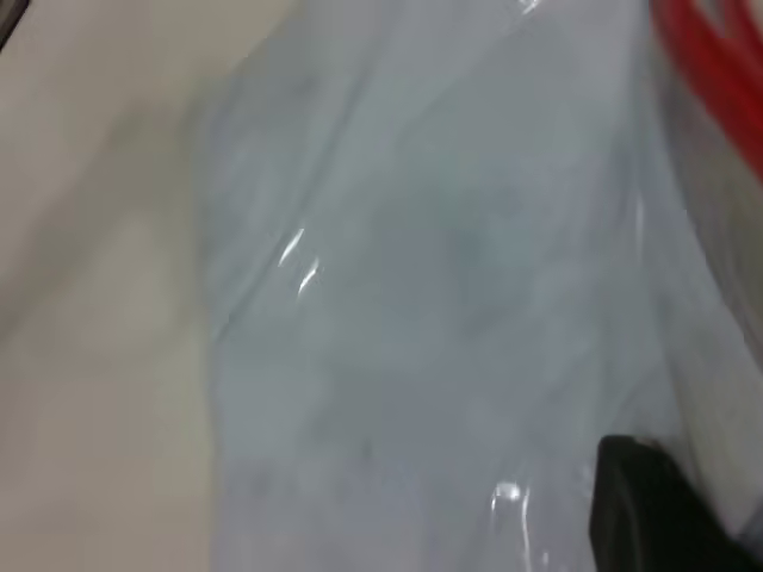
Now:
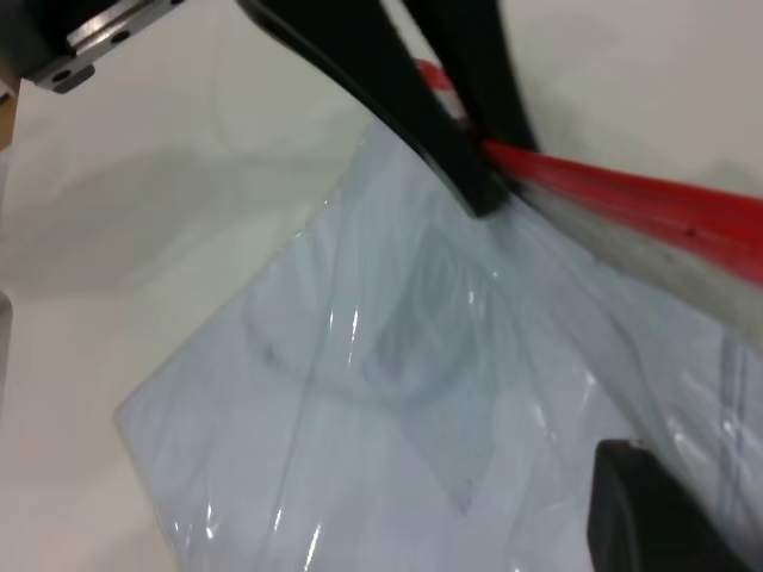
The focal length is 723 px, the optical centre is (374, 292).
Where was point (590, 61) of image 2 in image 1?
out of view
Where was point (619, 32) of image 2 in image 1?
out of view
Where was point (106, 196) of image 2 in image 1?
[30, 371]
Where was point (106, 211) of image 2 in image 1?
[35, 390]
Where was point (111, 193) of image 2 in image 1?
[34, 366]
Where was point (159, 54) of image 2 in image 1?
[40, 187]
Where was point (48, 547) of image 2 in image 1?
out of view
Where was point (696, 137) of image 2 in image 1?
out of view
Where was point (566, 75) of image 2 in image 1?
out of view
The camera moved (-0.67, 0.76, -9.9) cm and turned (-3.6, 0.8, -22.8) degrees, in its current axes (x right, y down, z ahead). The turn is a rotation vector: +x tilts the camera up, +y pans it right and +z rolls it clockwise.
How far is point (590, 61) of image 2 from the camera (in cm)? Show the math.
In image 1: out of view, so can't triangulate
Estimated depth ≈ 33.8 cm
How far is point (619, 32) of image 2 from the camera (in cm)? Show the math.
In image 1: out of view, so can't triangulate
Estimated depth ≈ 33.9 cm
